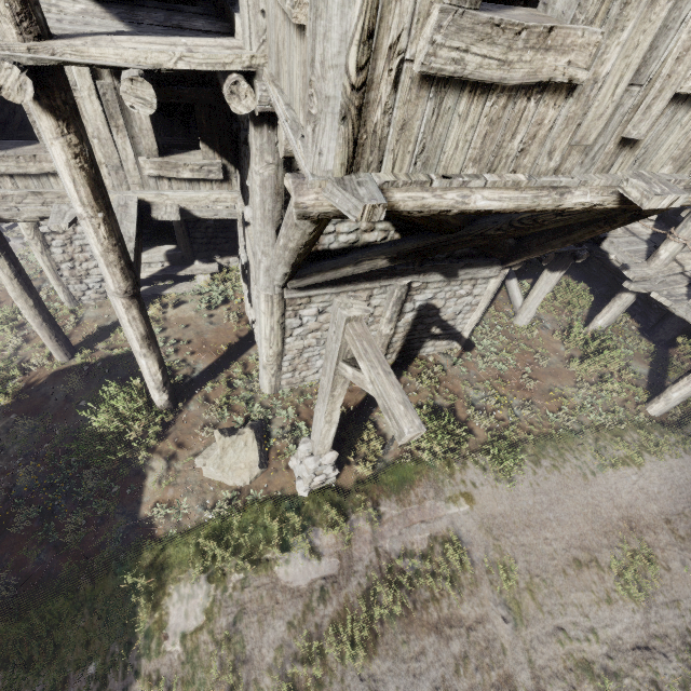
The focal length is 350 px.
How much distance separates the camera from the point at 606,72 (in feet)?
8.34

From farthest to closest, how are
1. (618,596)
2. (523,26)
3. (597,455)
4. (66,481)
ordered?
(597,455) > (66,481) > (618,596) > (523,26)

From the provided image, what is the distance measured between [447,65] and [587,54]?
42.8 inches

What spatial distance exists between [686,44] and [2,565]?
36.7 ft

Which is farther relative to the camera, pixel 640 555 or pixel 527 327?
pixel 527 327

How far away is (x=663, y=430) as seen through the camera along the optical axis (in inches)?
324

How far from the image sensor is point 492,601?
5789 millimetres

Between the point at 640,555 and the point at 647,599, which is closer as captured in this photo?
the point at 647,599

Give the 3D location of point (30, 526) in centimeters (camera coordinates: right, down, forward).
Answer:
(-595, 342, 654)

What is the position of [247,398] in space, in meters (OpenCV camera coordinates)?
(-2.28, 1.25, 8.07)

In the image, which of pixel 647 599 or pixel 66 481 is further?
pixel 66 481

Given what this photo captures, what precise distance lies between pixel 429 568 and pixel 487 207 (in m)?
5.84

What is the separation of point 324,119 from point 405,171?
2.53ft

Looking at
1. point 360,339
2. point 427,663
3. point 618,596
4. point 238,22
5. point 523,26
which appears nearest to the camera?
point 523,26

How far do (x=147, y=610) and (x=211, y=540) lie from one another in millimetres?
1246

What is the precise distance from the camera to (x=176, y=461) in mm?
7129

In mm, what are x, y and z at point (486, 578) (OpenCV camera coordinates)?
(2441, 4030, 5984)

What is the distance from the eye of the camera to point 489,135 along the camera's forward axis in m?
2.67

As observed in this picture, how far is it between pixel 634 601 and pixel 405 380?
5630 millimetres

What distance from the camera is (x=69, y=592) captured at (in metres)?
5.88

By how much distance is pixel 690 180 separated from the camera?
11.8 ft

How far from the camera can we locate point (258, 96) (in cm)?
355

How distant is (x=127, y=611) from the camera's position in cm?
541
